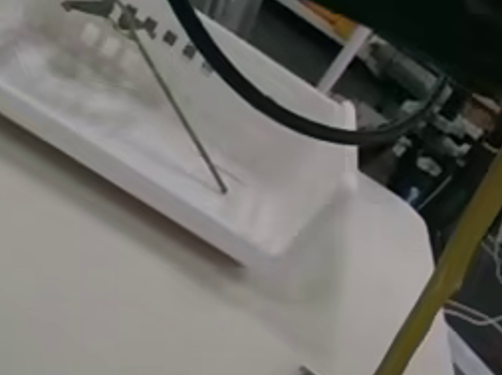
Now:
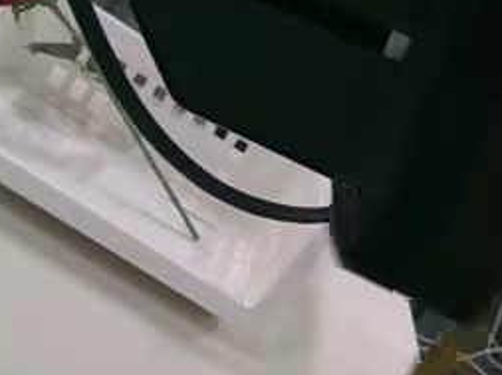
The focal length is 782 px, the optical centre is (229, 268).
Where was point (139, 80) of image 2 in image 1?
[170, 38]
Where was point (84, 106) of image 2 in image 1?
[116, 63]
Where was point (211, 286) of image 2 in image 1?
[239, 235]
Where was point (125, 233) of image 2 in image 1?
[157, 183]
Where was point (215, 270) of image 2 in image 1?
[242, 221]
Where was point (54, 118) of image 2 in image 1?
[87, 75]
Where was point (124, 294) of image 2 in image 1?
[155, 242]
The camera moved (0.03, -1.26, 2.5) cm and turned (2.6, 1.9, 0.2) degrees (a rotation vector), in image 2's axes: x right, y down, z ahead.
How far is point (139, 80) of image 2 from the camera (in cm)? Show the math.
Match in image 1: (170, 38)
Lens distortion: small
Corrected for the turn = (170, 38) rotated by (-2.6, -1.9, -0.2) degrees = (144, 76)
Parallax in x = 144 − 139 = 5 px, too small to triangulate
Depth ≈ 80.6 cm
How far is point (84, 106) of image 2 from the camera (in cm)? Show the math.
Match in image 1: (116, 63)
Lens distortion: small
Corrected for the turn = (116, 63) rotated by (-2.6, -1.9, -0.2) degrees = (90, 100)
Parallax in x = 90 − 84 = 6 px, too small to triangulate
Depth ≈ 81.3 cm
